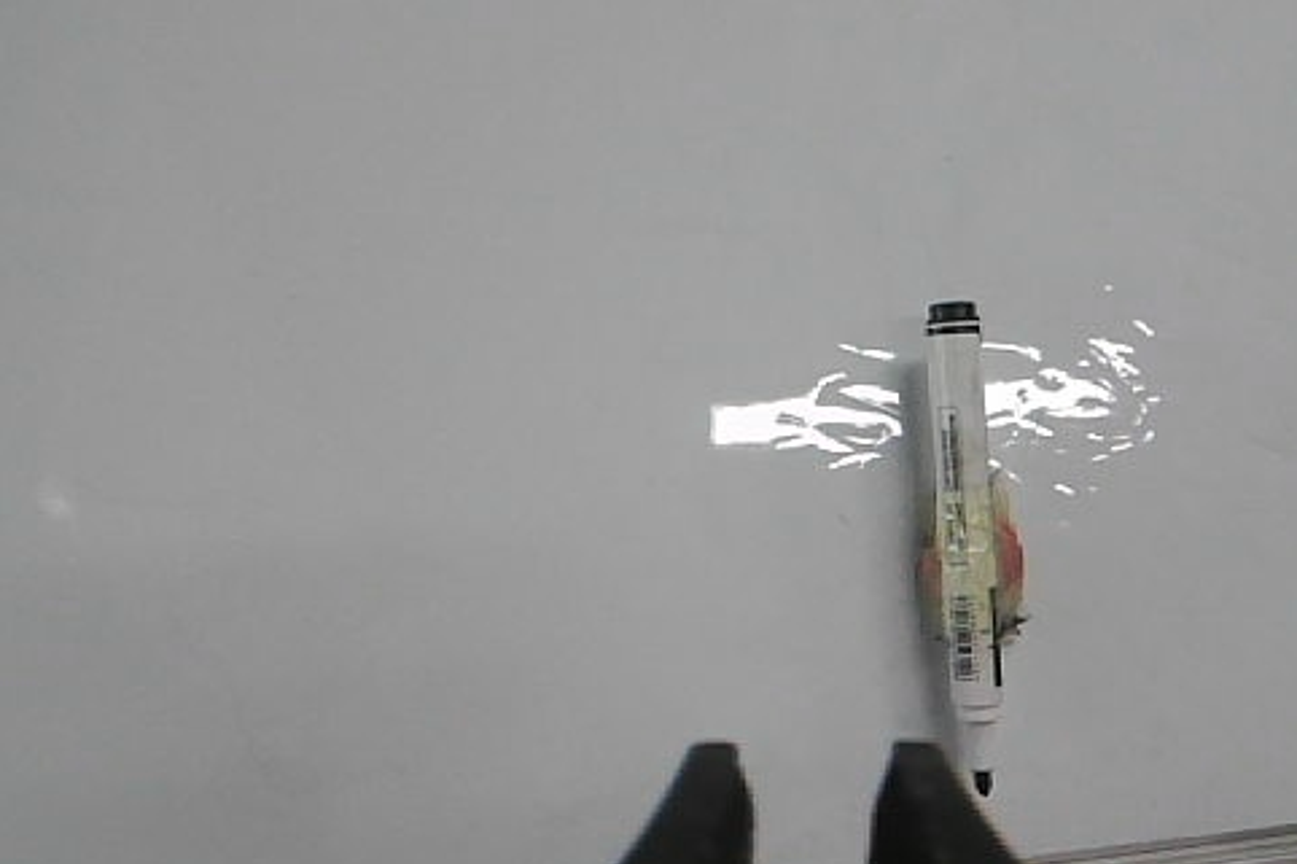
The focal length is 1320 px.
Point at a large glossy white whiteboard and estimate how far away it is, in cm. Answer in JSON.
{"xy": [439, 356], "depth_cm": 36.6}
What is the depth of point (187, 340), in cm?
35.7
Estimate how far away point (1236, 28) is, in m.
0.398
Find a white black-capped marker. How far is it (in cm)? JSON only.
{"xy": [961, 545], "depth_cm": 36.0}
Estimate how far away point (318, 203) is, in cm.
36.3
